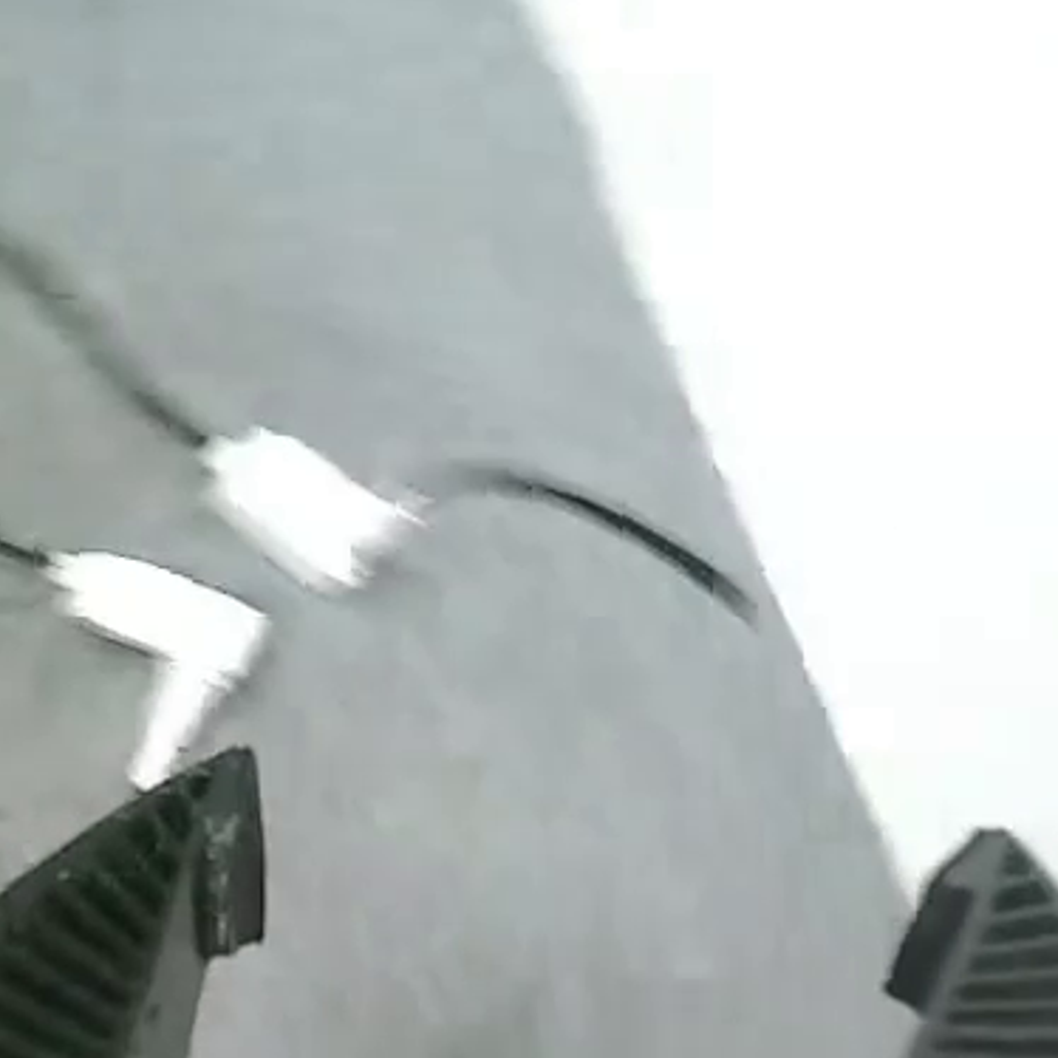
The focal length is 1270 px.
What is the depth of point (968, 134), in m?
0.402
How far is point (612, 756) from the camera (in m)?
0.443
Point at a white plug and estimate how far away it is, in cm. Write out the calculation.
Position in the image: (315, 521)
Edges: (203, 450), (375, 559)
Span in the image = √((375 − 203)² + (559 − 450)²) = 204 px
Real span ≈ 6.6 cm
Depth = focal length × real span ÷ span in the image = 1270 × 6.6 ÷ 204 = 41.1 cm
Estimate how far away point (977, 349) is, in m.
0.424
